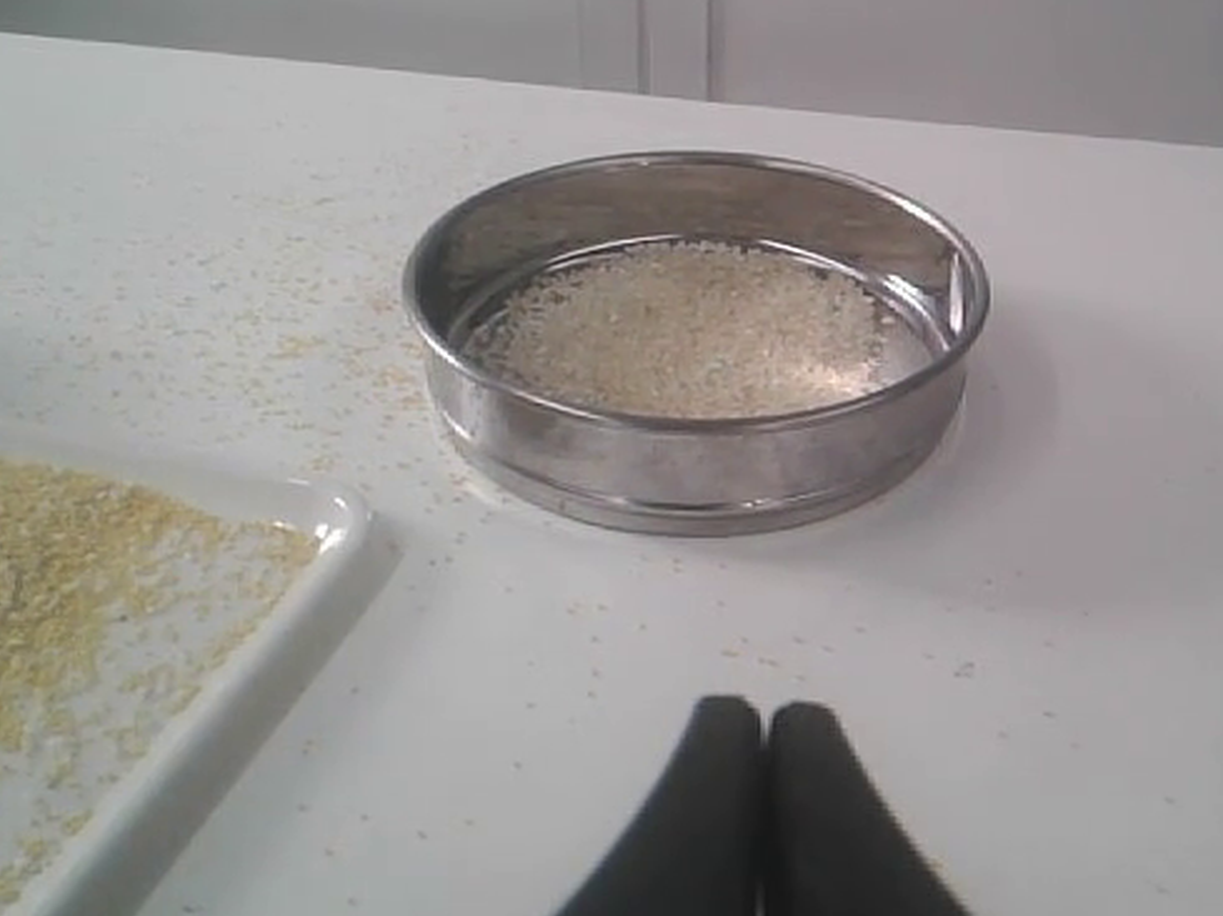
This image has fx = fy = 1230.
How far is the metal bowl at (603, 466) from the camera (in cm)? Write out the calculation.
Actual span ≈ 17.9 cm
Edge pixels: (426, 344), (971, 344)
Span in the image = 971 − 426 = 545 px
Distance = focal length × actual span / span in the image = 1230 × 17.9 / 545 = 40.4 cm
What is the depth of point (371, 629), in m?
0.358
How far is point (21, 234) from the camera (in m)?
0.561
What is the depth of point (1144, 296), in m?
0.537
